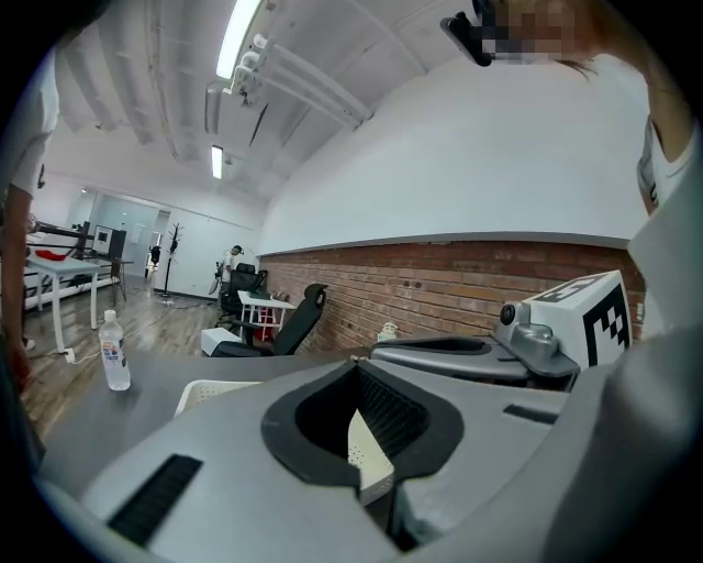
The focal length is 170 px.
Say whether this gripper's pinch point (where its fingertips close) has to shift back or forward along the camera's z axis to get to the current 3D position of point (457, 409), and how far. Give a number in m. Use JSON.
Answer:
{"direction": "back", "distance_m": 0.064}

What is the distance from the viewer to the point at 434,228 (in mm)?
698

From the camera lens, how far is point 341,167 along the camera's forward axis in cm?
145.9

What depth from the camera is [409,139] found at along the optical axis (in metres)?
0.88

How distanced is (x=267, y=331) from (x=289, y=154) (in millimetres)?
3031

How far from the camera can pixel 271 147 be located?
2287 millimetres

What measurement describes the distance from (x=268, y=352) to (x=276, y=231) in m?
2.23

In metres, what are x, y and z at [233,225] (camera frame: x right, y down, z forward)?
(-3.146, -1.424, 3.738)

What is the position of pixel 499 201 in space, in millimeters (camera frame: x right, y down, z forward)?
(579, -308, 492)

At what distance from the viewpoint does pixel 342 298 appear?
1.31 m

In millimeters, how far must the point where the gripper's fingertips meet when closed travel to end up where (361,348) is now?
968

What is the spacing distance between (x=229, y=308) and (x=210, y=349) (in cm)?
89.8

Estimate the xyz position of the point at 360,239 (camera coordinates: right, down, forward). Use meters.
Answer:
(0.055, -0.263, 1.057)

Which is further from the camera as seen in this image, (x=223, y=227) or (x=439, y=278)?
(x=223, y=227)

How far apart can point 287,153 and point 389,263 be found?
9.437 feet

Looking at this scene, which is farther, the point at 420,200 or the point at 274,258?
the point at 274,258

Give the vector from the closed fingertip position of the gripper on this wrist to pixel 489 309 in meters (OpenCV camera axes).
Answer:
(0.573, 0.073, 0.472)

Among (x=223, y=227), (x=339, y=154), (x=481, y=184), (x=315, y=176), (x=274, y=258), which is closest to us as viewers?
(x=481, y=184)

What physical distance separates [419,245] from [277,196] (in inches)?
154.64

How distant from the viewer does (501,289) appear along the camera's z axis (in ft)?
1.83

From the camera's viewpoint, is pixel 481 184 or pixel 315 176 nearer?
pixel 481 184

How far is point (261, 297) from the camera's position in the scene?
189.1 centimetres

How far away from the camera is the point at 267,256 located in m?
3.51

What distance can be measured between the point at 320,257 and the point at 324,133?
186.7cm

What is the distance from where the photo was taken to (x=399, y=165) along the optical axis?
2.993 feet

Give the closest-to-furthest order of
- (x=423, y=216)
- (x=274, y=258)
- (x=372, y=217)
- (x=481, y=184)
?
(x=481, y=184)
(x=423, y=216)
(x=372, y=217)
(x=274, y=258)

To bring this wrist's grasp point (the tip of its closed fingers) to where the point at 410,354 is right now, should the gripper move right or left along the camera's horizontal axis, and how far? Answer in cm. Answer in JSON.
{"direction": "right", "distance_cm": 3.1}
